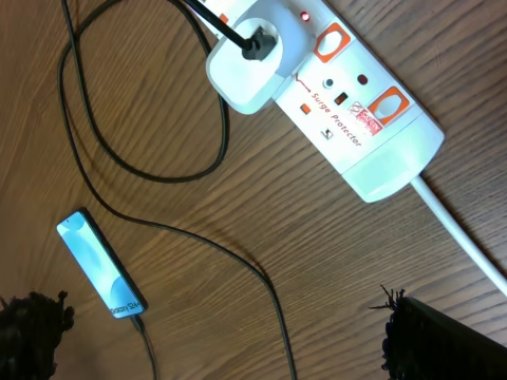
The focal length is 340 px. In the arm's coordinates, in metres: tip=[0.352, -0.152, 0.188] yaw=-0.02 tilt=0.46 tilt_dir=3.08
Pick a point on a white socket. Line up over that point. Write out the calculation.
White socket: at (363, 121)
Going straight down, the gripper lands at: (340, 150)
Error right in the image ≈ 0.013 m
Error up in the image ≈ 0.022 m
Image right, in the arm's axes = (cos(yaw), sin(yaw)) = (cos(-0.02), sin(-0.02)) = (1.000, -0.020)
Image up, in the arm's axes = (-sin(yaw), cos(yaw)) = (0.020, 1.000)
Move = error right · image right + error up · image up = 0.013 · (1.000, -0.020) + 0.022 · (0.020, 1.000) = (0.013, 0.022) m
New position = tip + move = (0.352, -0.152) + (0.013, 0.022) = (0.365, -0.130) m
Distance to move = √(0.013² + 0.022²) = 0.026 m
Already lined up (within 0.02 m)? 0.026 ≥ 0.02, so no
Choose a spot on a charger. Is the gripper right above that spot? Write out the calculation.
Charger: at (255, 43)
Going straight down, the gripper lands at: (340, 150)
Error right in the image ≈ -0.051 m
Error up in the image ≈ 0.068 m
Image right, in the arm's axes = (cos(yaw), sin(yaw)) = (cos(-0.02), sin(-0.02)) = (1.000, -0.020)
Image up, in the arm's axes = (-sin(yaw), cos(yaw)) = (0.020, 1.000)
Move = error right · image right + error up · image up = -0.051 · (1.000, -0.020) + 0.068 · (0.020, 1.000) = (-0.050, 0.069) m
New position = tip + move = (0.352, -0.152) + (-0.050, 0.069) = (0.302, -0.083) m
Distance to move = √((-0.050)² + 0.069²) = 0.085 m
Lined up (within 0.02 m)? 0.085 ≥ 0.02, so no
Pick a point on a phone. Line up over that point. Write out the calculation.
Phone: at (99, 265)
Going straight down, the gripper lands at: (340, 150)
Error right in the image ≈ -0.287 m
Error up in the image ≈ -0.203 m
Image right, in the arm's axes = (cos(yaw), sin(yaw)) = (cos(-0.02), sin(-0.02)) = (1.000, -0.020)
Image up, in the arm's axes = (-sin(yaw), cos(yaw)) = (0.020, 1.000)
Move = error right · image right + error up · image up = -0.287 · (1.000, -0.020) + (-0.203) · (0.020, 1.000) = (-0.291, -0.197) m
New position = tip + move = (0.352, -0.152) + (-0.291, -0.197) = (0.061, -0.349) m
Distance to move = √((-0.291)² + (-0.197)²) = 0.351 m
Already lined up (within 0.02 m)? 0.351 ≥ 0.02, so no
